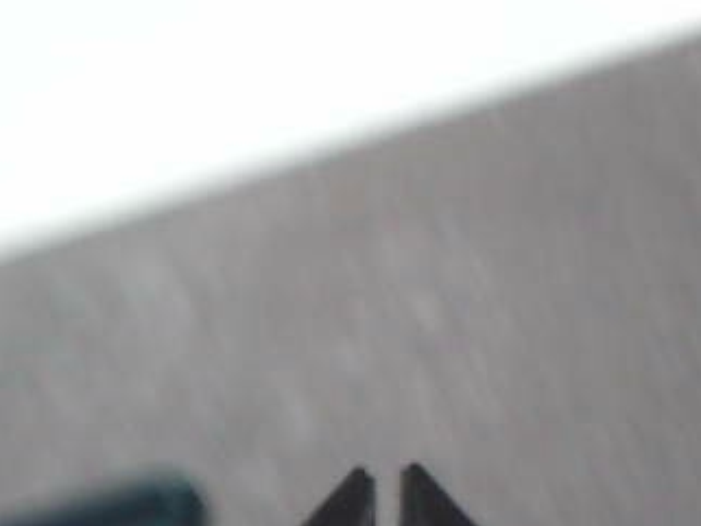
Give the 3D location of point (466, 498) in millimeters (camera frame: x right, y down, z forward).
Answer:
(43, 89, 368)

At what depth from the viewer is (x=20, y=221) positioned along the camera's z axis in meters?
0.809

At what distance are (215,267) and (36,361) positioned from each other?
122mm

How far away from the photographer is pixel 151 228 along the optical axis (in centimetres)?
74.2

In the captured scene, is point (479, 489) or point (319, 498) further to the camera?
point (319, 498)

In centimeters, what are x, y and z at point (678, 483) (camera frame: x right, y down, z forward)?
(11.3, 7.6, 33.8)

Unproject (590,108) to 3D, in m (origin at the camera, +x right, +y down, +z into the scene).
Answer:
(0.163, -0.105, 0.664)

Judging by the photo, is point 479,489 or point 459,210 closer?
point 479,489

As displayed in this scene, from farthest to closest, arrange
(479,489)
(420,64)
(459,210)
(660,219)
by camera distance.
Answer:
(420,64) > (459,210) > (660,219) > (479,489)

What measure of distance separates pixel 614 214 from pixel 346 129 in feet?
0.947

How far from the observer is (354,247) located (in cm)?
59.4

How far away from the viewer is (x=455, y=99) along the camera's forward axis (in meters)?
0.740

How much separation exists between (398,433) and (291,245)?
0.233 metres

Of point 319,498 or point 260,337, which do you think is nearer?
point 319,498

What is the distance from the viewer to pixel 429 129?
0.729 metres

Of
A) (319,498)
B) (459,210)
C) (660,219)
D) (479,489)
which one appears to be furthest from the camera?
(459,210)

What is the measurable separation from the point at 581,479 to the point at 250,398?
0.602 feet

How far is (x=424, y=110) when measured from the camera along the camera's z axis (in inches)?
29.30

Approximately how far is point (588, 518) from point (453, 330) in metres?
0.150

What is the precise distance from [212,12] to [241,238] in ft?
0.577

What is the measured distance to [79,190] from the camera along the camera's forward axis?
79.7 centimetres

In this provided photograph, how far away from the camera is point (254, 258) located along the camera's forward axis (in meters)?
0.628

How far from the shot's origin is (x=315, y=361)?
49.2 centimetres
